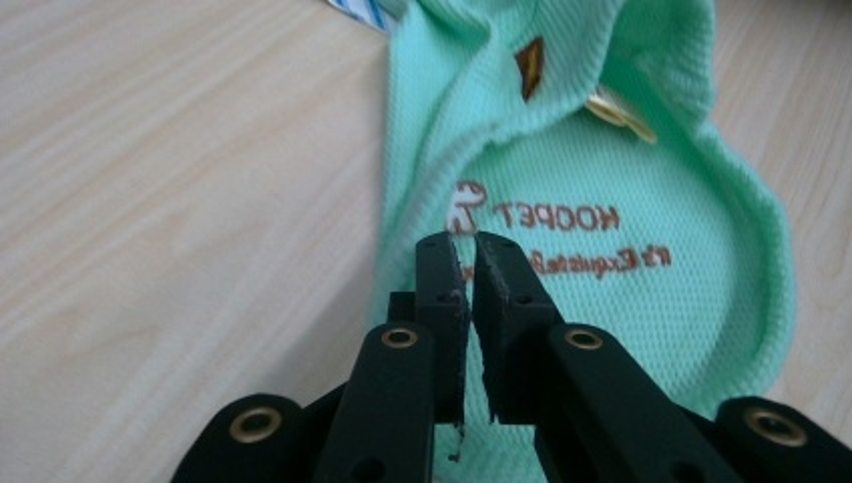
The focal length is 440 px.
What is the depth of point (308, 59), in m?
0.170
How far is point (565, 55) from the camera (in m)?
0.158
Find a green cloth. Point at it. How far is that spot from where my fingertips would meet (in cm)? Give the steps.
Where the fingertips would meet: pixel (463, 270), depth ≈ 11.4 cm
Green cloth: pixel (646, 224), depth ≈ 14.4 cm
Forward = object depth - fingertip depth = 14.4 - 11.4 = 3.0 cm
Right of the fingertips ≈ 6.3 cm
Down from the fingertips ≈ -1.3 cm
Straight-line distance = √(forward² + right² + down²) = √(3.0² + 6.3² + (-1.3)²) = 7.1 cm
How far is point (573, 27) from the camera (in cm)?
15.9
